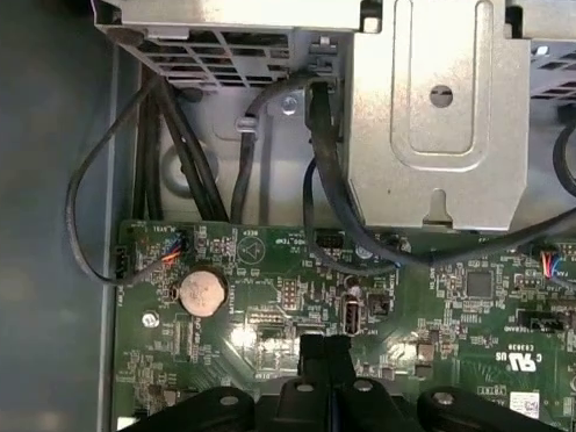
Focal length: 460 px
How far away from the viewer does the metal drive cage near (438, 112) sit? (in centimeters)
About 12.4cm.
Before I do anything, I need to know how wide the coin battery near (203, 292) is. (in centimeters)
About 2.0cm.
What's the distance between the coin battery near (203, 292) and the metal drive cage near (438, 112)? (in centimeters)
About 12.9cm.
